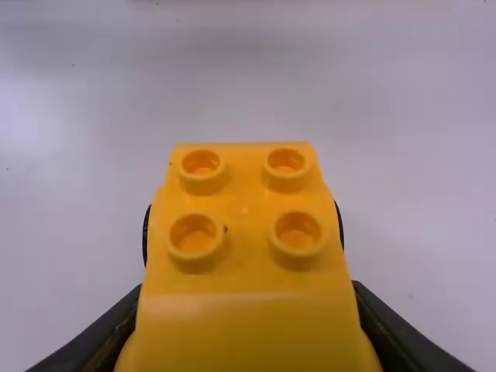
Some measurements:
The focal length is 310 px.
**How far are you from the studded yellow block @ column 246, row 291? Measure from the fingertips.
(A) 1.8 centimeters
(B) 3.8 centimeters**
B

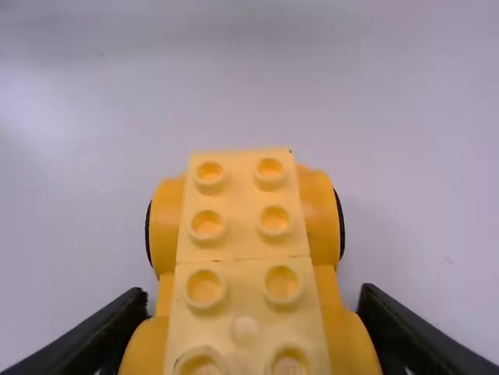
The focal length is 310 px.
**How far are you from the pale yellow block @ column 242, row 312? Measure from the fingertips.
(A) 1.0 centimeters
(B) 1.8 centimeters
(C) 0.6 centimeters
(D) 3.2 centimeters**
D

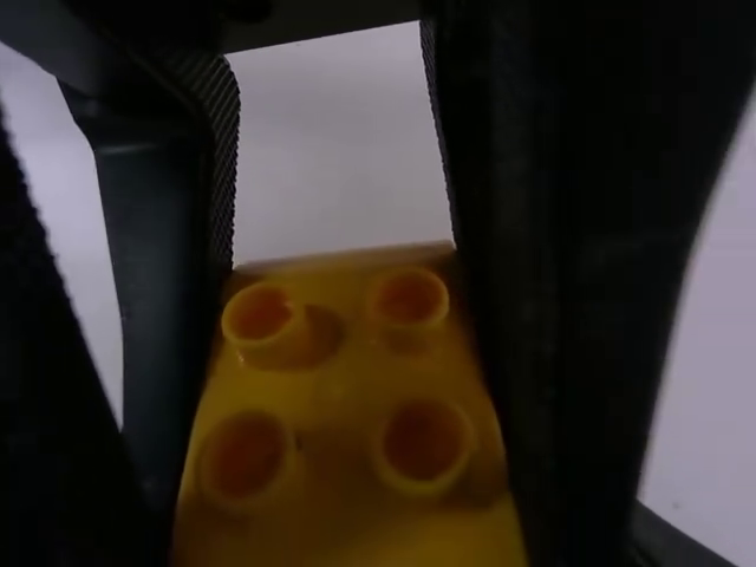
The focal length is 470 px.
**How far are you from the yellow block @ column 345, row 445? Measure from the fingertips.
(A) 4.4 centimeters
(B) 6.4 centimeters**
A

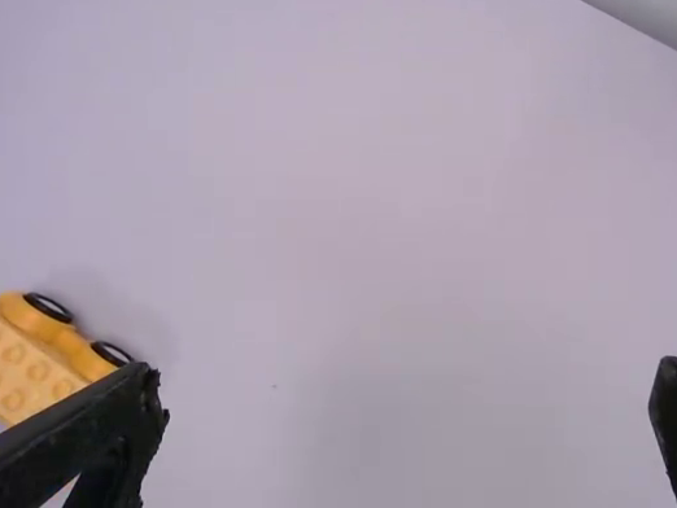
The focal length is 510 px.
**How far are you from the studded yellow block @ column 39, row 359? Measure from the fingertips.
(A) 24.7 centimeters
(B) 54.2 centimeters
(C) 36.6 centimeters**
A

